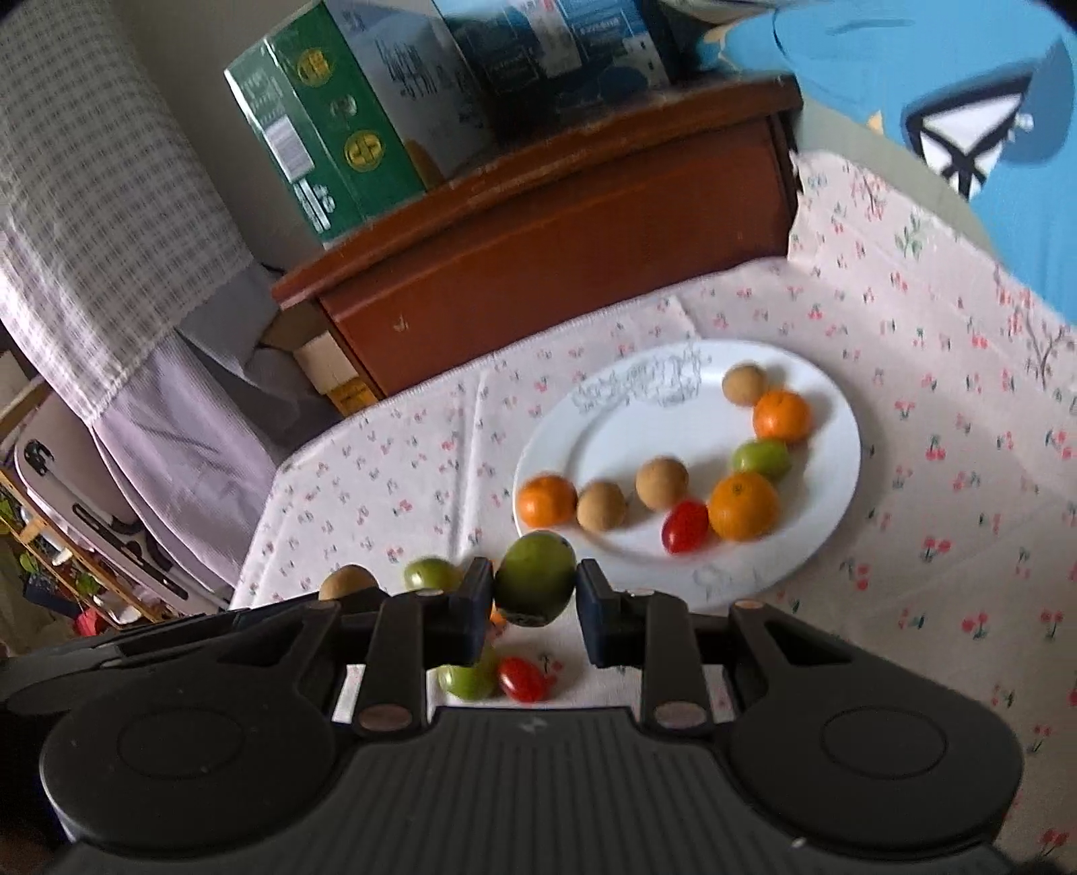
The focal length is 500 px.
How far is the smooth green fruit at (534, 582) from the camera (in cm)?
14.7
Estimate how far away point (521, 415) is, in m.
0.384
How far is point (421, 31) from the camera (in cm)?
39.0
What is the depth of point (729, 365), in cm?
31.1
